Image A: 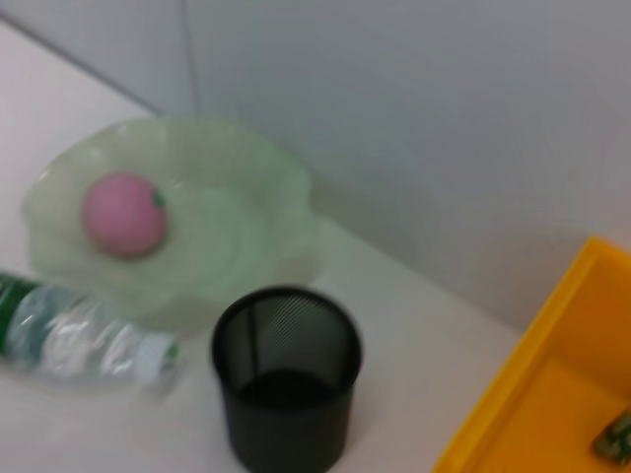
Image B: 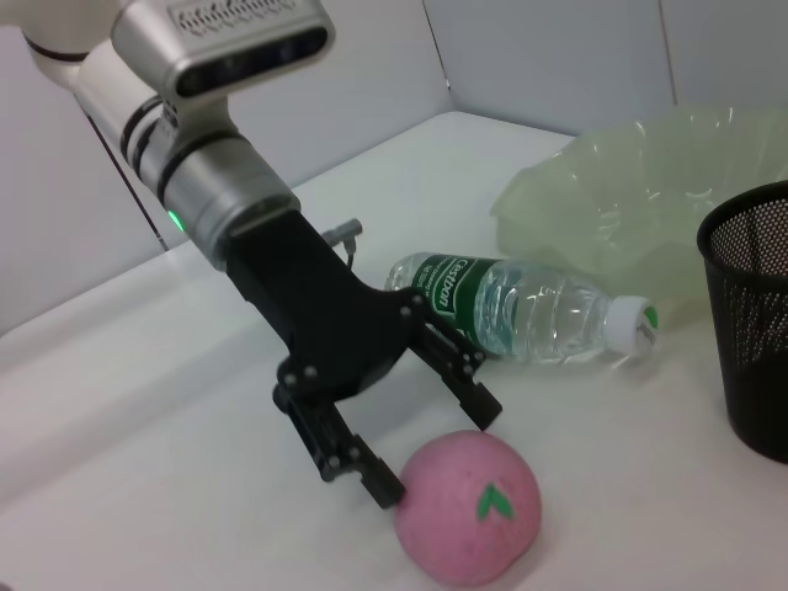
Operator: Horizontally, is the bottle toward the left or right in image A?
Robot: left
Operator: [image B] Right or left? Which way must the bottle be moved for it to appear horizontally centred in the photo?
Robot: left
